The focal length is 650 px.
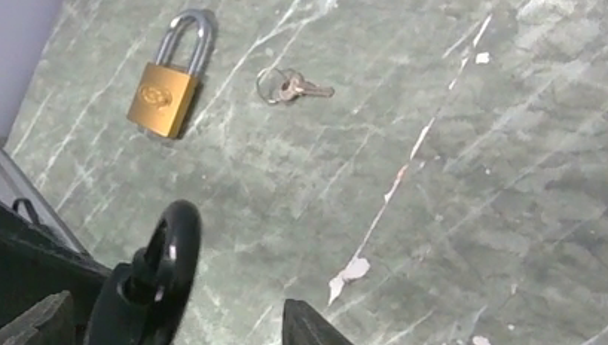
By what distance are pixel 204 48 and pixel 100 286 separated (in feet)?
1.060

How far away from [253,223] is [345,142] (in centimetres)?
8.2

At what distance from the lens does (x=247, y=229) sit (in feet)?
1.392

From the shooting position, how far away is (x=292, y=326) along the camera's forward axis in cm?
12.9

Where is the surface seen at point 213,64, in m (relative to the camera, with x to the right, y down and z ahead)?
(-0.070, -0.081, 0.494)

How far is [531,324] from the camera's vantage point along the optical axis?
0.298m

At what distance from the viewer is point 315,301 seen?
1.229 ft

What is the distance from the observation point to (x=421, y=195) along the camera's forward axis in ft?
1.150

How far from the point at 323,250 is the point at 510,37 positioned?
0.147 meters

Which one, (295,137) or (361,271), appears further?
(295,137)

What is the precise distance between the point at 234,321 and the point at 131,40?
298 mm

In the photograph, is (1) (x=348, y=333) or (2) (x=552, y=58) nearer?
(2) (x=552, y=58)

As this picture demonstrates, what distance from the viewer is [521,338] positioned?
0.298 meters

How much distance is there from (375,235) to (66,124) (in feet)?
1.294

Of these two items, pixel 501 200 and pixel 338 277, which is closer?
pixel 501 200

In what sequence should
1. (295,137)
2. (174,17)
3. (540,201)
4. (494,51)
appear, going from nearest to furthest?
(540,201)
(494,51)
(295,137)
(174,17)

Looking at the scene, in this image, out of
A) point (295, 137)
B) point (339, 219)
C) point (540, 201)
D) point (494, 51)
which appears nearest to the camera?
point (540, 201)

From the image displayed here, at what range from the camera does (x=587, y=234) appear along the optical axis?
0.295 m

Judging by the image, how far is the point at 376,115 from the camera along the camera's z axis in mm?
383

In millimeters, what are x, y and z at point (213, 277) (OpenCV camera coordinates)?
(-62, 72, 434)

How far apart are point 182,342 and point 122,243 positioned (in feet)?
0.384

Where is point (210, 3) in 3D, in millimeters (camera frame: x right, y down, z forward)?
(-75, -132, 516)

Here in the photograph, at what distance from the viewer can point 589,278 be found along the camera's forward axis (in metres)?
0.289
